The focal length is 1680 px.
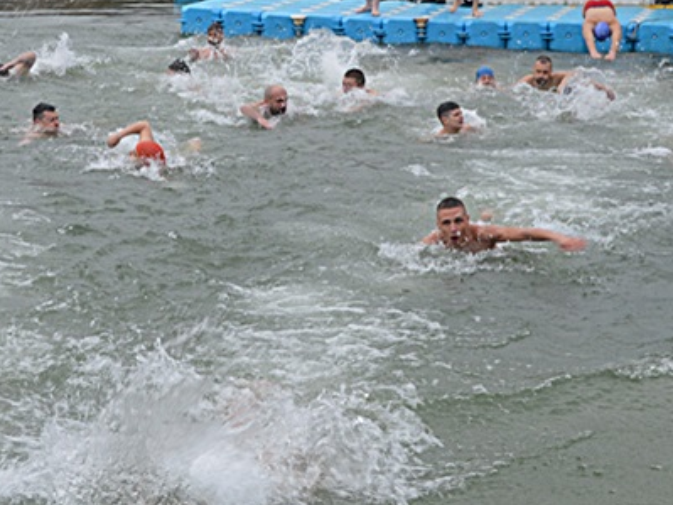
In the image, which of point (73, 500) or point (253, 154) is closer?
point (73, 500)

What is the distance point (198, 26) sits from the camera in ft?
79.2

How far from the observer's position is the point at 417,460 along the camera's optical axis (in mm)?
9338

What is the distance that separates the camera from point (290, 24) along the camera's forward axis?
76.5ft

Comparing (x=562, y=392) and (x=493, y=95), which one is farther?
(x=493, y=95)

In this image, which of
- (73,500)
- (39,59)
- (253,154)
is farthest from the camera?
(39,59)

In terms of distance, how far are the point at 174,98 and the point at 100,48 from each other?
4.45 metres

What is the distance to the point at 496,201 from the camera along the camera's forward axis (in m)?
14.4

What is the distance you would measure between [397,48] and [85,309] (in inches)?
450

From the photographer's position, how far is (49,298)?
11953 millimetres

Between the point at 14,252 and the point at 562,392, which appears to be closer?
the point at 562,392

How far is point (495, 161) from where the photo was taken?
1592 centimetres

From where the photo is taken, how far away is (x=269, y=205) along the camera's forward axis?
570 inches

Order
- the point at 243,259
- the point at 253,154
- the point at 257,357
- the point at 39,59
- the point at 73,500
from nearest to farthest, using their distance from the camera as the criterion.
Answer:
the point at 73,500 → the point at 257,357 → the point at 243,259 → the point at 253,154 → the point at 39,59

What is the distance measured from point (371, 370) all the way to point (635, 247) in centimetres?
345

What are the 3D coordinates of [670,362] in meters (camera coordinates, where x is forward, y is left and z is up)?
(10.82, -2.11, -0.69)

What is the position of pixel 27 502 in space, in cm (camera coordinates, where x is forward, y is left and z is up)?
(878, 161, -130)

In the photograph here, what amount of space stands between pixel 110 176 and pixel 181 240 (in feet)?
7.49

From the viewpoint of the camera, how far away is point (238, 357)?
35.4 feet

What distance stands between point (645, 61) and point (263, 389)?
1216 cm

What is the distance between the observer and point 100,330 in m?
11.3

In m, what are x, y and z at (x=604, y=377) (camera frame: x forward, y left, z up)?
(10.57, -1.65, -0.77)

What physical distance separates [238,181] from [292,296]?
3406mm
